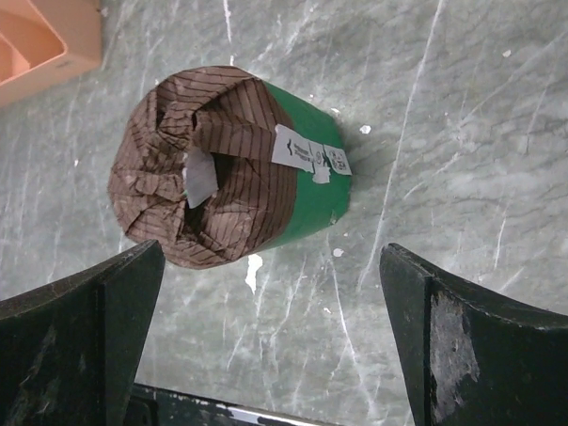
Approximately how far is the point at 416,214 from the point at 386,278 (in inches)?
4.77

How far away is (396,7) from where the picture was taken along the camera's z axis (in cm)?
25.6

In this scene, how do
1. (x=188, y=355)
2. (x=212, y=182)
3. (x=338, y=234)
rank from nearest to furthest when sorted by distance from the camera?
(x=212, y=182)
(x=338, y=234)
(x=188, y=355)

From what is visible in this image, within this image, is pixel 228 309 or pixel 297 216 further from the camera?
pixel 228 309

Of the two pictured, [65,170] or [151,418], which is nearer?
[151,418]

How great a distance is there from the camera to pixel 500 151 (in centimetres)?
22.6

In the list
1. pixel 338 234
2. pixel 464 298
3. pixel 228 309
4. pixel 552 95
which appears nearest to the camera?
pixel 464 298

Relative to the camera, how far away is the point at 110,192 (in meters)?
0.22

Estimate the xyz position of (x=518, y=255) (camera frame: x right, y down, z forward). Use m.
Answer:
(0.143, 0.026, 0.223)

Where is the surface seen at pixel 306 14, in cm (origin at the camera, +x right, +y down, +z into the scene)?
(1.8, -16.0, 29.3)

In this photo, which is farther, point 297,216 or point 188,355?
point 188,355

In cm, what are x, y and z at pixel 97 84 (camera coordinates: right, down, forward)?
(-22.4, -15.5, 43.9)

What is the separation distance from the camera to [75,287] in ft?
0.30

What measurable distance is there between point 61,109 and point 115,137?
126mm

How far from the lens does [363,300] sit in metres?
0.27

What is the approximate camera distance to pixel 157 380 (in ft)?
1.30

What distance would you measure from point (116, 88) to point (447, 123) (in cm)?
36.0

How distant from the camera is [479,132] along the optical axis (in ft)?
0.76

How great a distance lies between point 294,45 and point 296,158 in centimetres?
14.7

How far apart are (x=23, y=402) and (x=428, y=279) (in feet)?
0.32

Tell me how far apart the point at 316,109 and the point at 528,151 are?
0.14 m

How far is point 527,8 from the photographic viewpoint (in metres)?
0.22

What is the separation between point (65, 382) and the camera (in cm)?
8.1
